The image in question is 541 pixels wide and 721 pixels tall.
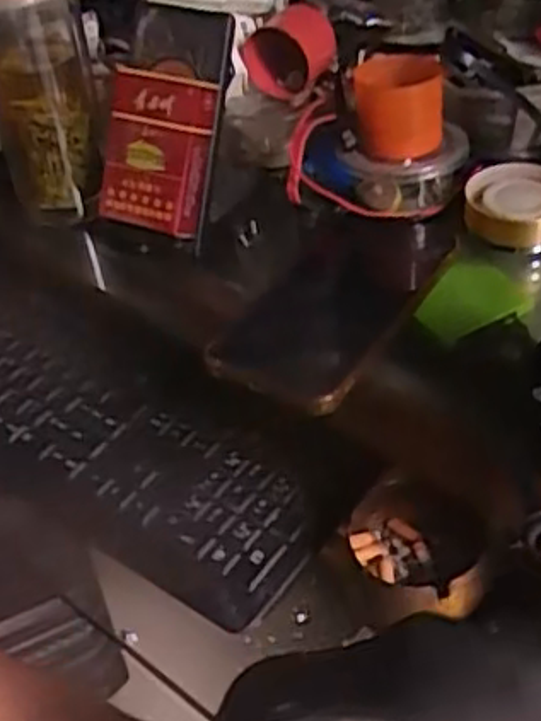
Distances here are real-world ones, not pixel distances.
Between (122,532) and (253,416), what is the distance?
0.105m

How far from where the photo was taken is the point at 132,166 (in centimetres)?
56.0

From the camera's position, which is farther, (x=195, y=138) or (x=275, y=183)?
(x=275, y=183)

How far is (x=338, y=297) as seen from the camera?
22.64 inches

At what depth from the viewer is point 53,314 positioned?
0.714 meters

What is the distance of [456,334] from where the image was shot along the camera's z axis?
0.543 meters

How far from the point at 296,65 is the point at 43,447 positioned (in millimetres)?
289

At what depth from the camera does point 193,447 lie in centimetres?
60.6

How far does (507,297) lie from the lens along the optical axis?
0.559 m

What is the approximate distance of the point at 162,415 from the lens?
62.0 cm

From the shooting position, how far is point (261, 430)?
23.29 inches

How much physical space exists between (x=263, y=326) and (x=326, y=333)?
39 millimetres

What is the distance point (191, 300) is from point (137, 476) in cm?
11.5

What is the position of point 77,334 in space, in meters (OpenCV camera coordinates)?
(-0.140, -0.019, 0.696)

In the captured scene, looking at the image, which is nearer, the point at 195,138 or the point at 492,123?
the point at 195,138

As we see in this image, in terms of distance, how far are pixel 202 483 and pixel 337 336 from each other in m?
0.121

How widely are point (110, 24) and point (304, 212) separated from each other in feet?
0.726

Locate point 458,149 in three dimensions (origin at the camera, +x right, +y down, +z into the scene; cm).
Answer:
(11.3, -12.7, 56.7)

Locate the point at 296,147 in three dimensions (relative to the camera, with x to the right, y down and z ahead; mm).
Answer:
(16, -132, 589)

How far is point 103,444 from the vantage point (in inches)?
24.31
